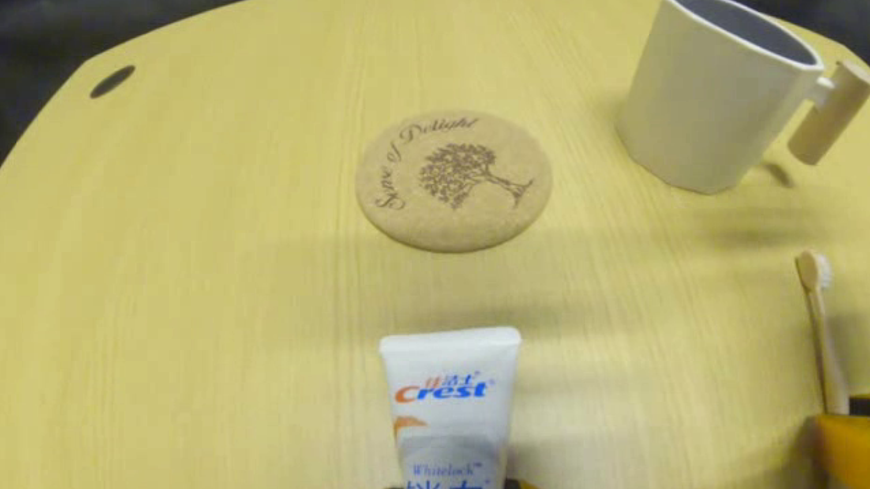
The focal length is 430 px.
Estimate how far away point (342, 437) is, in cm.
14.7
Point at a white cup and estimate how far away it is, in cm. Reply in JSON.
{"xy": [728, 72], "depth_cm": 12.1}
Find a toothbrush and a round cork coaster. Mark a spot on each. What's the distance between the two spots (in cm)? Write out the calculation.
Toothbrush: pixel (813, 263), depth ~ 16.6 cm
Round cork coaster: pixel (456, 168), depth ~ 18.9 cm
Difference across the image ~ 19.2 cm
Depth difference = 18.9 - 16.6 = 2.3 cm
Distance = sqrt(difference across the image**2 + depth difference**2) = sqrt(19.2**2 + 2.3**2) = 19.3 cm
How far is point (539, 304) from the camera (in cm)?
16.7
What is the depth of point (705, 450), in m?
0.142
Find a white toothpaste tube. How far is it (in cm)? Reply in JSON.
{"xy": [449, 369], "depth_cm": 11.3}
